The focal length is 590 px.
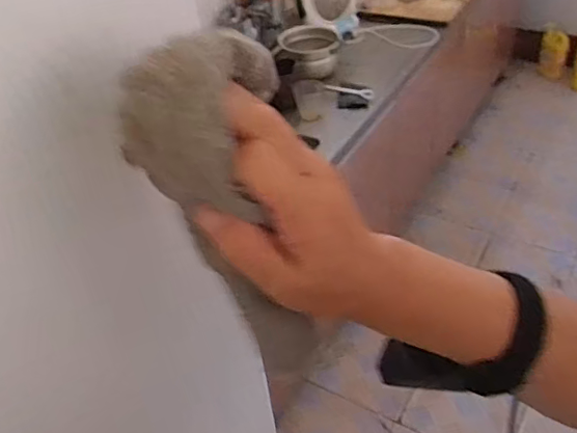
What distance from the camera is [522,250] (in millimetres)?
2108

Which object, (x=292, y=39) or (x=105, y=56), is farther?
(x=292, y=39)

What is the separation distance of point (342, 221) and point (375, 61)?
1606 millimetres

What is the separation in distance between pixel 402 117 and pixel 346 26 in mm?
550

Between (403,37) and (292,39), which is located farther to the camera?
(403,37)

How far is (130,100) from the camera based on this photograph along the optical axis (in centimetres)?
24.3

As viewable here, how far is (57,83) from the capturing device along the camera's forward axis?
0.939 ft

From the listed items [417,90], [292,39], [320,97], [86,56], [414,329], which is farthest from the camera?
[417,90]

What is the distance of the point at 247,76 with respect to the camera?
277 mm

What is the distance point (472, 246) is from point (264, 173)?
2040mm

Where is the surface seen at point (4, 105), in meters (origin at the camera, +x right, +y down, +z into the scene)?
(-0.129, -0.050, 0.267)

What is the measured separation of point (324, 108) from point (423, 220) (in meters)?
1.031

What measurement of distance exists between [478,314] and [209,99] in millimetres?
193

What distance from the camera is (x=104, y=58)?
0.986 ft

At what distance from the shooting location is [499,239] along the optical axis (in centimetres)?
218.7

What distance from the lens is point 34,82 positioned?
0.276 m

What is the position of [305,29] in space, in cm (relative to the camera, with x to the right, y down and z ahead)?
(4.8, -52.7, 166.2)

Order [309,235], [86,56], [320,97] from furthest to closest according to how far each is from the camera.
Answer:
[320,97] > [86,56] > [309,235]

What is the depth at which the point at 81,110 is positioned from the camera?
0.982 ft

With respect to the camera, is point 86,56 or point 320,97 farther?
point 320,97

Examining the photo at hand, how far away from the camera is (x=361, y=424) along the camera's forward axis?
1611mm

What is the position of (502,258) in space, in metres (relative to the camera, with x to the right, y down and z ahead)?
(0.743, 0.144, 2.045)

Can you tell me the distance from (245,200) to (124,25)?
126 mm
